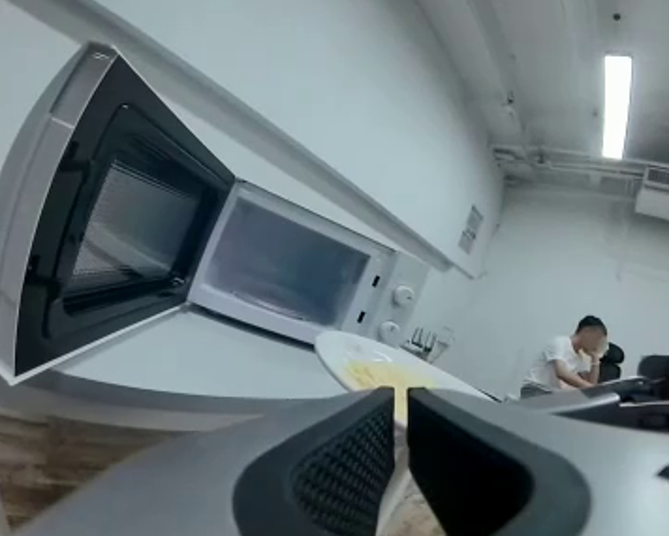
> From this vantage point, how far off is the spot at pixel (173,365)?
Roughly 1.1 feet
> Check which of the spot at pixel (564,177) and the spot at pixel (215,399) is farther from the camera.
The spot at pixel (564,177)
> how far away is the spot at pixel (534,277) from the camera in this shot
Roughly 9.8 feet
> Who's closer to the camera, the spot at pixel (457,256) or the spot at pixel (404,157)?
The spot at pixel (404,157)
> Looking at this photo, what's the depth of the spot at pixel (489,337)?
Roughly 10.3 feet
> Now find how far the spot at pixel (564,177) is from the spot at pixel (534,277).
Roughly 4.7 feet
